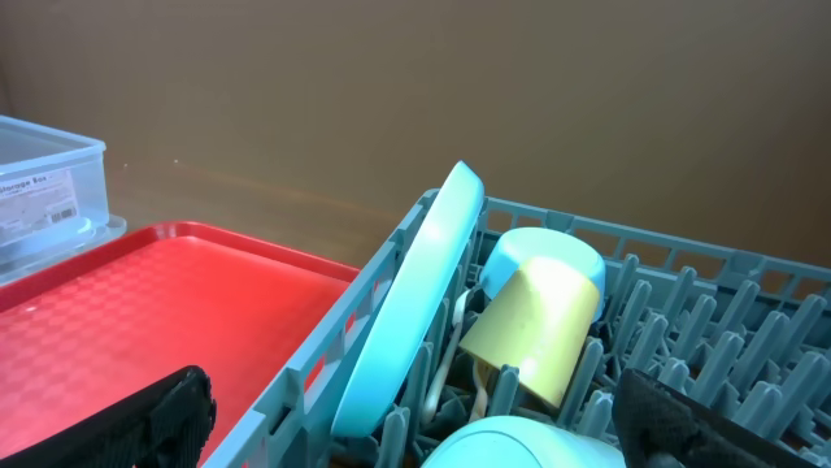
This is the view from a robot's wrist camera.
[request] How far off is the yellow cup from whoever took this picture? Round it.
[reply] approx. 26 centimetres
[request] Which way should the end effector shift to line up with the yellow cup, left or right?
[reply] right
